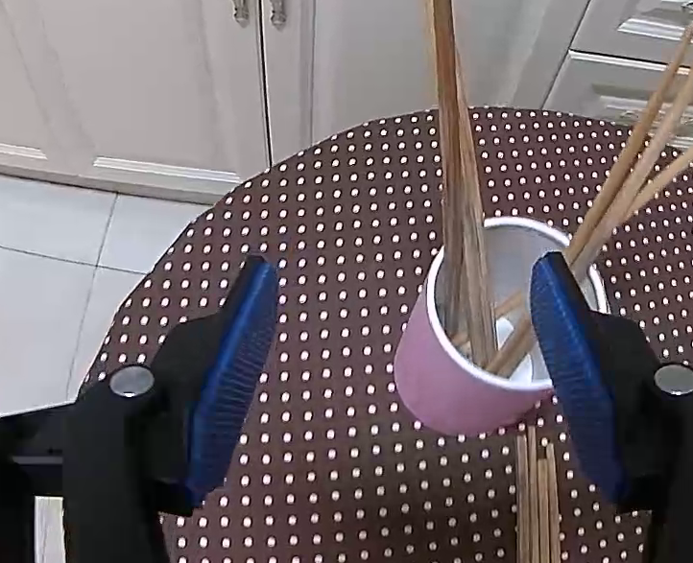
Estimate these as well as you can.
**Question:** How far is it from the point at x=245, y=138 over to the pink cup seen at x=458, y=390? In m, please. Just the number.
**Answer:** 0.738

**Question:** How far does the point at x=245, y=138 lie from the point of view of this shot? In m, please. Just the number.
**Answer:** 0.905

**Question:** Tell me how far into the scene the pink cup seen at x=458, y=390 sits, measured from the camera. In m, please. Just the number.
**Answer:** 0.250

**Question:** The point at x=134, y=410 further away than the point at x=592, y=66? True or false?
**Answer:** false

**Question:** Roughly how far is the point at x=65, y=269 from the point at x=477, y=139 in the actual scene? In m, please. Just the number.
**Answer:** 0.929

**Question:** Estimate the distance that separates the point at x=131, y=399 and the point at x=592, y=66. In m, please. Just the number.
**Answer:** 0.768

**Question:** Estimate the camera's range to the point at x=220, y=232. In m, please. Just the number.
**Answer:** 0.363

